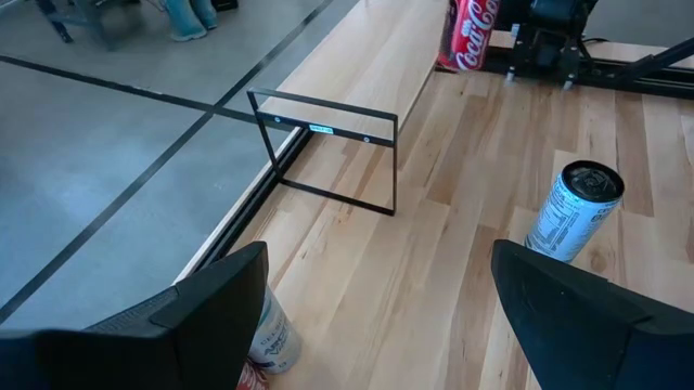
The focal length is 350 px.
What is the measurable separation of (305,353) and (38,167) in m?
2.333

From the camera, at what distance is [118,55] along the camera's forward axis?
2.737m

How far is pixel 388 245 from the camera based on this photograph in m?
0.491

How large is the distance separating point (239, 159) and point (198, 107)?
634 millimetres

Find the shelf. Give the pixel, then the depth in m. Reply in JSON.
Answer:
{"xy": [358, 65], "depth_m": 0.520}

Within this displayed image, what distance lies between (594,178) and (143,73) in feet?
9.679

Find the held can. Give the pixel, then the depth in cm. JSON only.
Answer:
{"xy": [475, 30], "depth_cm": 46.0}

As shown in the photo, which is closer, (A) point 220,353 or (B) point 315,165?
(A) point 220,353

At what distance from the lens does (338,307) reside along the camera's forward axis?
440 millimetres

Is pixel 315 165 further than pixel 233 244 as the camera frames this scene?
Yes

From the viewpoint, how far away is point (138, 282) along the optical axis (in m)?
1.444

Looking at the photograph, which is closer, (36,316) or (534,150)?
(534,150)

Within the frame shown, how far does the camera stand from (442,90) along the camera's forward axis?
2.321 feet

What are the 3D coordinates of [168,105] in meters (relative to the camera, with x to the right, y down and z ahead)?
(-1.171, -0.599, 2.255)

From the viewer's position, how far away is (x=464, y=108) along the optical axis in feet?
2.187

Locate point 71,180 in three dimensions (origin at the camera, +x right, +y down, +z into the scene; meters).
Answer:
(-1.505, -0.096, 1.874)

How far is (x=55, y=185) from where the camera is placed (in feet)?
6.079

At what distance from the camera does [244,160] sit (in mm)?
1861

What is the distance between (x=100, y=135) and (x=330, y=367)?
2.330 metres
